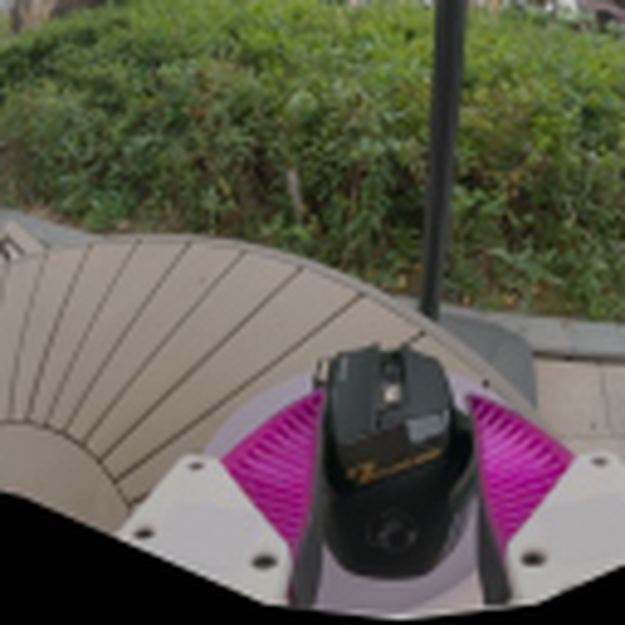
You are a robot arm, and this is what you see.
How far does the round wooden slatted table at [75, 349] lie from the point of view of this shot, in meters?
0.357

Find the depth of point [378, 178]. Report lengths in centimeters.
136.6

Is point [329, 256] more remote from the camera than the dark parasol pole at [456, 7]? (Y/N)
Y.

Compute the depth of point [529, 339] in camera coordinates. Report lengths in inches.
52.9

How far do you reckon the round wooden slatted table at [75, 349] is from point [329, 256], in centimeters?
128.9

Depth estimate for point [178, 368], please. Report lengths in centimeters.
34.0

